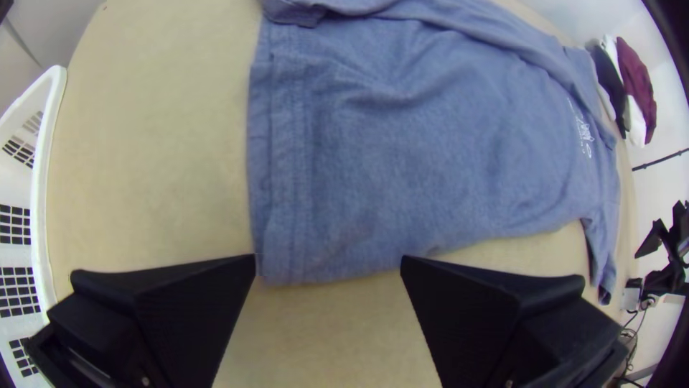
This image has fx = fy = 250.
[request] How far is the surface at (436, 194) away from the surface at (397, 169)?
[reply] They're about 32 millimetres apart.
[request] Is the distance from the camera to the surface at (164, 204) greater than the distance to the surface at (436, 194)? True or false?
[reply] False
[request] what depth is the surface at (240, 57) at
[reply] Its depth is about 151 millimetres.
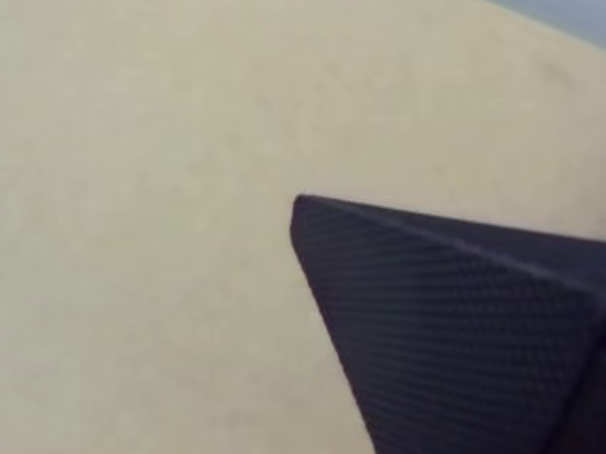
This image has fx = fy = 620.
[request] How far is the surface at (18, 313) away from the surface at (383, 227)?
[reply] They're about 285 millimetres apart.
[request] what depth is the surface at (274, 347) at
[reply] Its depth is about 332 millimetres.
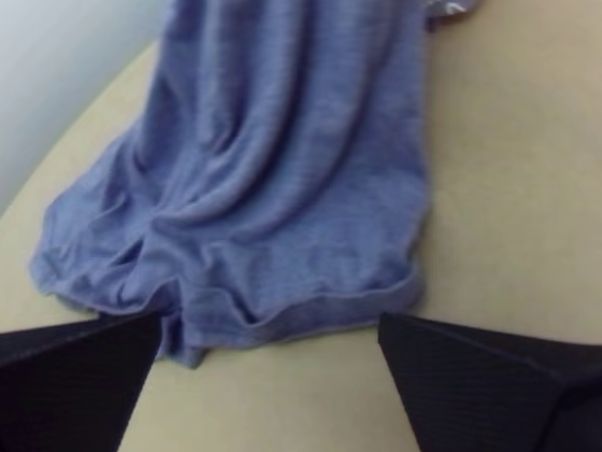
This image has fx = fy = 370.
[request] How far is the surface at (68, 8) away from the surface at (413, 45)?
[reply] They're about 485 millimetres apart.
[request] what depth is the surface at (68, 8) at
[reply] Its depth is about 383 millimetres.
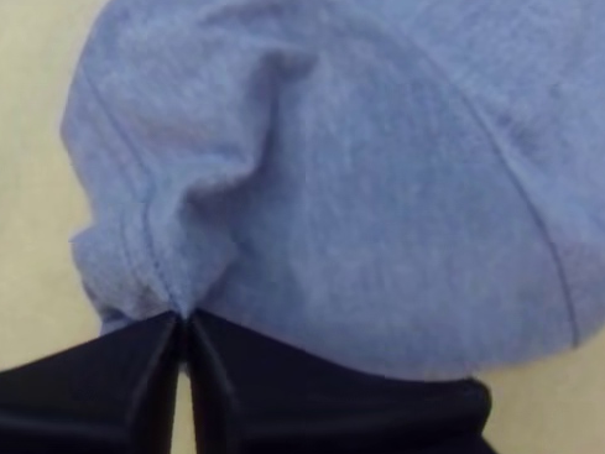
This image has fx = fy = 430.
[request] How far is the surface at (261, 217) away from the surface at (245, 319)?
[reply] They're about 34 millimetres apart.
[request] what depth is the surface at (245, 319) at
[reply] Its depth is about 135 millimetres.
